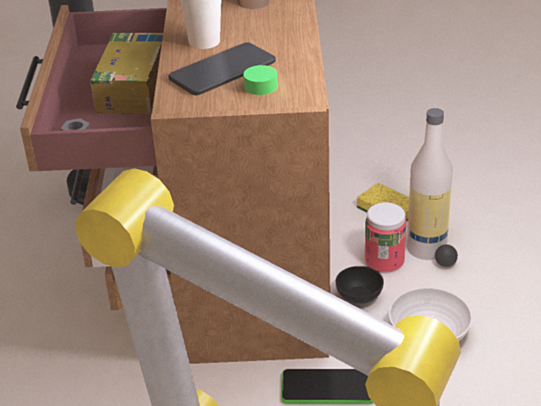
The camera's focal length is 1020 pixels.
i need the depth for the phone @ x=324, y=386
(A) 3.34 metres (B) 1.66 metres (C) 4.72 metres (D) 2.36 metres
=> B
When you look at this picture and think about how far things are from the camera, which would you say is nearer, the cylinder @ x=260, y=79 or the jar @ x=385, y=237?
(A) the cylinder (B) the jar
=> A
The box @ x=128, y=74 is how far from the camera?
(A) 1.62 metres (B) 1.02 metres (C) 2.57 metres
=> A
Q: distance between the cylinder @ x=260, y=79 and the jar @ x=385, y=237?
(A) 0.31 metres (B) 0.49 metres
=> B
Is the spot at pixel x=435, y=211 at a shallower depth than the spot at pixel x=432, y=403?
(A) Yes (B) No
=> B
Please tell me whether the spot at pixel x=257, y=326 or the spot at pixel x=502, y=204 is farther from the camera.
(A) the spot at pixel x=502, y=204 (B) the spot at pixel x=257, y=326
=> A
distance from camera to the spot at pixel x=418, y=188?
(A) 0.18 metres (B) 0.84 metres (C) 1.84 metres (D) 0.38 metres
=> C
